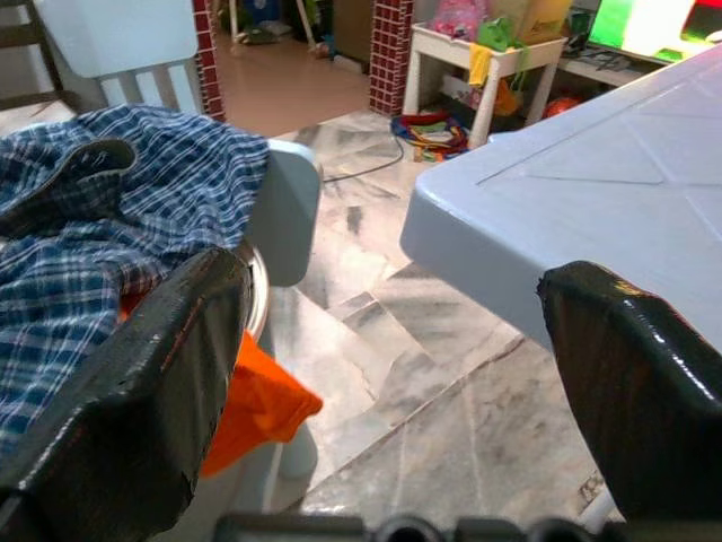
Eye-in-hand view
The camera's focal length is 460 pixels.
Does the camera see the point at 433,233 at a greater distance than the point at 637,513?
A. No
B. Yes
=> B
How far do you reckon the point at 637,513 is from the point at 459,393?
A. 65.3 centimeters
B. 101.9 centimeters
=> B
Camera distance of the point at 670,358?
A. 6.4 centimeters
B. 3.2 centimeters
C. 1.6 centimeters
=> A
How far from the camera would you say the point at 487,387 is?
A. 105.4 centimeters
B. 50.1 centimeters
C. 23.8 centimeters
D. 11.3 centimeters
=> A
Which sits further from the lens, the point at 459,393 or the point at 663,250?
A. the point at 663,250
B. the point at 459,393
=> B
camera to the point at 67,59 distance pls
A. 64.7 centimeters
B. 202.5 centimeters
C. 114.4 centimeters
D. 358.4 centimeters
=> C
Give the 3D distance separating the point at 487,387 and the point at 663,250.
A. 52.0 centimeters
B. 90.5 centimeters
=> B
